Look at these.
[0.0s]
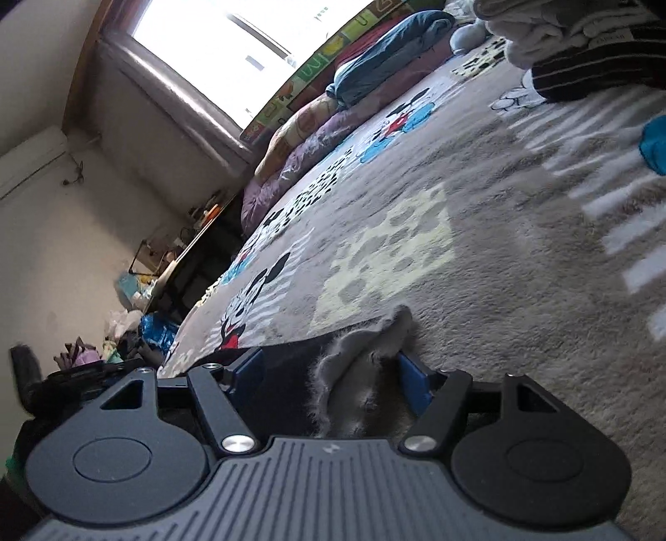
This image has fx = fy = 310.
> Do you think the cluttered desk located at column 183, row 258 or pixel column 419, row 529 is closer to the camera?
pixel column 419, row 529
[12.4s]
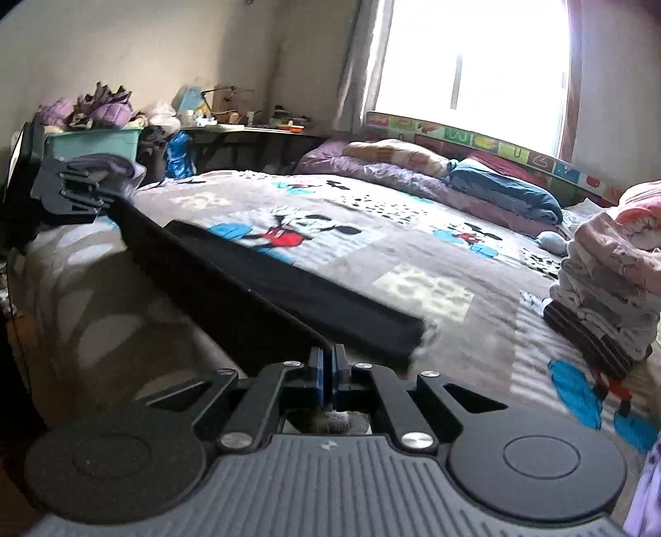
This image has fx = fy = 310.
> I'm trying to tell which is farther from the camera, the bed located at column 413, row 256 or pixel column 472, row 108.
pixel column 472, row 108
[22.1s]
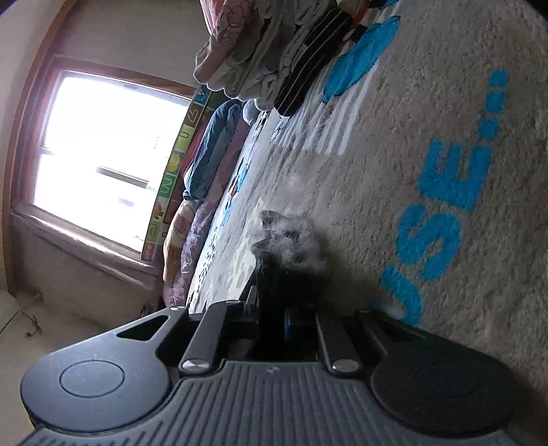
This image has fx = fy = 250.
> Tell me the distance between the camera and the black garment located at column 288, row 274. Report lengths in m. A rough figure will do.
0.11 meters
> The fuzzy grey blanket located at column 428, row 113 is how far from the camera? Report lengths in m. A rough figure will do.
0.09 meters
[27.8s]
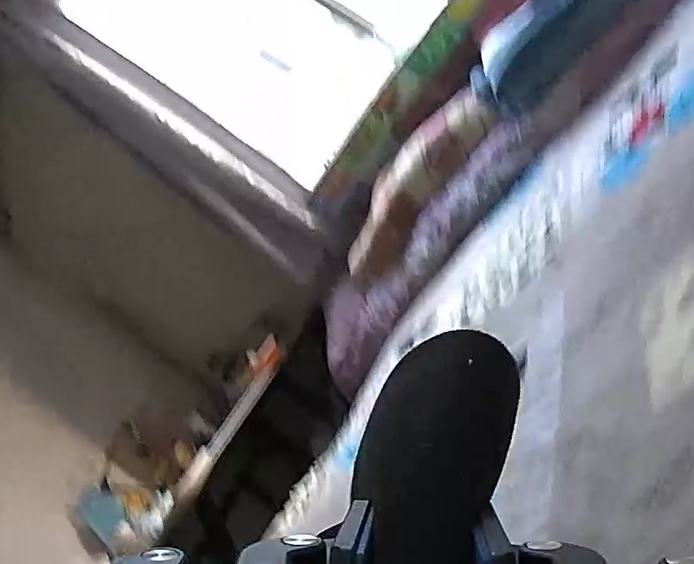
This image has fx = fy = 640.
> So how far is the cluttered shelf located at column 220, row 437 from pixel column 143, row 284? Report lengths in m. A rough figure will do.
0.90 meters
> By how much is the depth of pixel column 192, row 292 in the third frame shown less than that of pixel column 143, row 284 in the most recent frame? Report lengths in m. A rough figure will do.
1.17 meters
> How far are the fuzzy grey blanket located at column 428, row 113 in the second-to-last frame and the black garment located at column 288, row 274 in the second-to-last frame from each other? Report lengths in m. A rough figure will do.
0.10 meters
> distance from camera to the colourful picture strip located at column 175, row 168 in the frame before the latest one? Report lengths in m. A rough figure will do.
1.56 meters
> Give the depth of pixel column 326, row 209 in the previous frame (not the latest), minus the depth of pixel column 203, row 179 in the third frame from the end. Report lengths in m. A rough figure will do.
-0.77 meters
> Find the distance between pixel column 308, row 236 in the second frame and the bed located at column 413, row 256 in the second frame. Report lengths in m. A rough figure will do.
0.20 meters
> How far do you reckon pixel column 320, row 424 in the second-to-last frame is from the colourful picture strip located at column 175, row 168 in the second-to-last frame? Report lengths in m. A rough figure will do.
1.71 meters
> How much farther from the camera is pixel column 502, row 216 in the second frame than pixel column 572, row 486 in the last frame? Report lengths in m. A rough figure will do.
0.77 meters
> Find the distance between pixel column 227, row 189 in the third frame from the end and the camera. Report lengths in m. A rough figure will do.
0.85 meters
